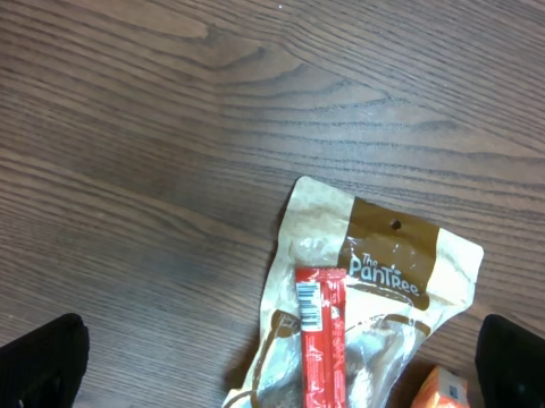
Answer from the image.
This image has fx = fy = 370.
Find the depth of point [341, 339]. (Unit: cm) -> Point [341, 339] sits about 24.6 centimeters away.
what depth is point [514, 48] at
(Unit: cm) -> Estimated at 25.6 centimeters.
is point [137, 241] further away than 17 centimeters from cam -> yep
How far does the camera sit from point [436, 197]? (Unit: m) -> It's roughly 0.271 meters from the lens.
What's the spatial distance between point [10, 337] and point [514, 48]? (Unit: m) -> I'd say 0.423 meters.
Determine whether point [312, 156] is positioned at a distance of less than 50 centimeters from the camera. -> yep
